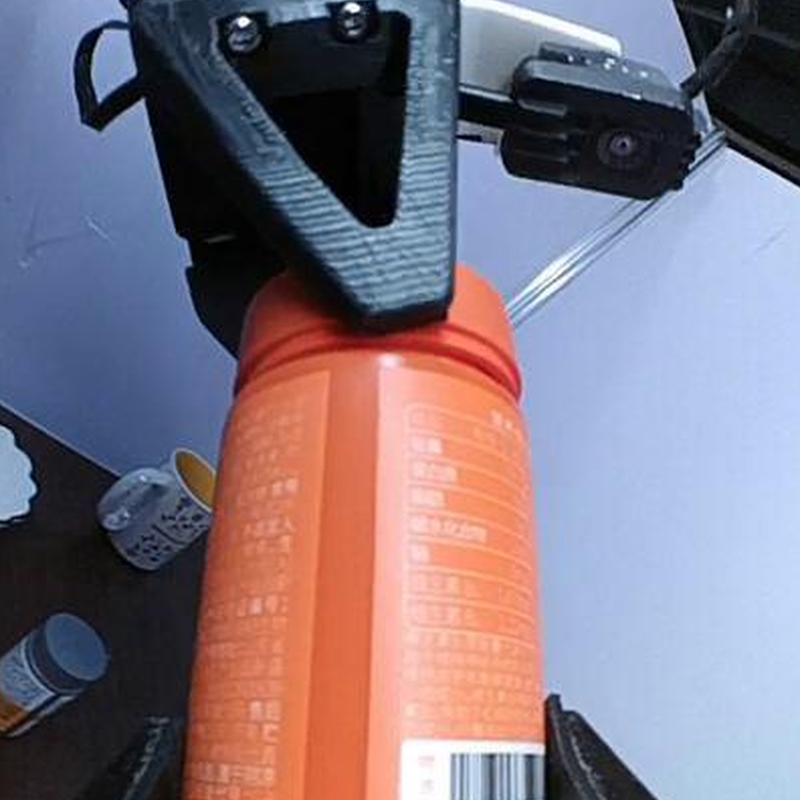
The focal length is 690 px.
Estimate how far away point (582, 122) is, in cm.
16.4
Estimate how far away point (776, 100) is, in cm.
241.9
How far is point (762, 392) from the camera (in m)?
0.689
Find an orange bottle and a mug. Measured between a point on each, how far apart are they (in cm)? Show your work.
Orange bottle: at (366, 718), depth ≈ 6.9 cm
Mug: at (156, 510), depth ≈ 68.2 cm
Difference in the image plane ≈ 21.9 cm
Depth difference = 68.2 - 6.9 = 61.3 cm
Straight-line distance = √(difference in the image plane² + depth difference²) = √(21.9² + 61.3²) = 65.1 cm
